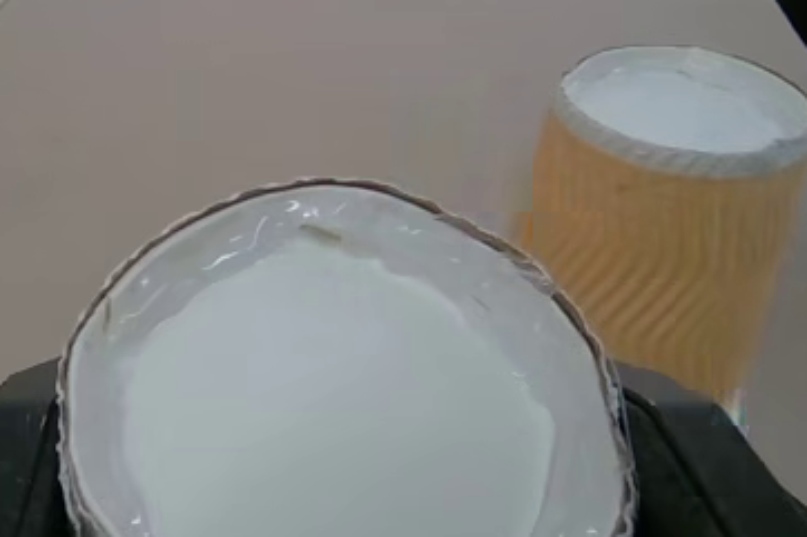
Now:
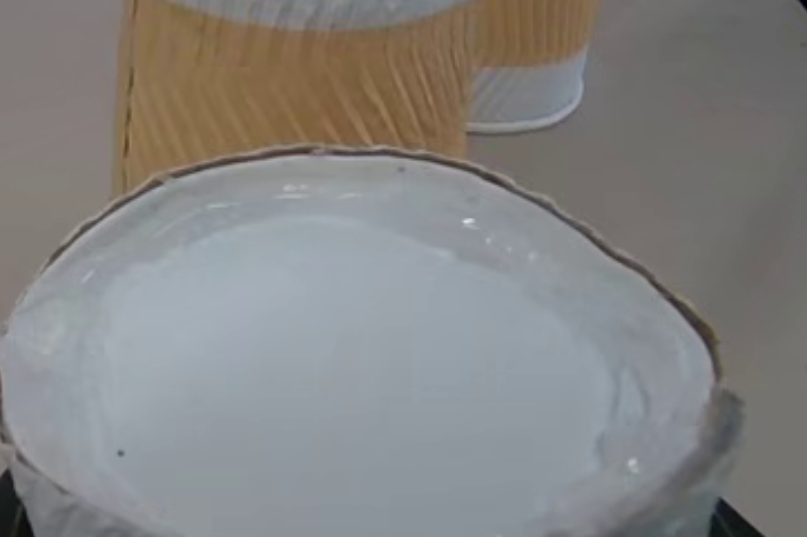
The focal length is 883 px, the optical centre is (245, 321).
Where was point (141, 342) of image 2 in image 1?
moved
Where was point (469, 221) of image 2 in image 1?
moved
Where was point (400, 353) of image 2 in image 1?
out of view
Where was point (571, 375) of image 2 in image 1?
moved
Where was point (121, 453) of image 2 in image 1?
moved
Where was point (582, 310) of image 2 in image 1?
moved
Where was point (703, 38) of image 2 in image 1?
out of view
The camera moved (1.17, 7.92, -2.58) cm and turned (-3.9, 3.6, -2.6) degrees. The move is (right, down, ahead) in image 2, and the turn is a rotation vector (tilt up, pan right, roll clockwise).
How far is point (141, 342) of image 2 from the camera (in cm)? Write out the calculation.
Same point in image 1: it moved, so can't triangulate
Depth by eye ≈ 7.1 cm
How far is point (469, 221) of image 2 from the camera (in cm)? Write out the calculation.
Same point in image 1: it moved, so can't triangulate
Depth by eye ≈ 7.9 cm
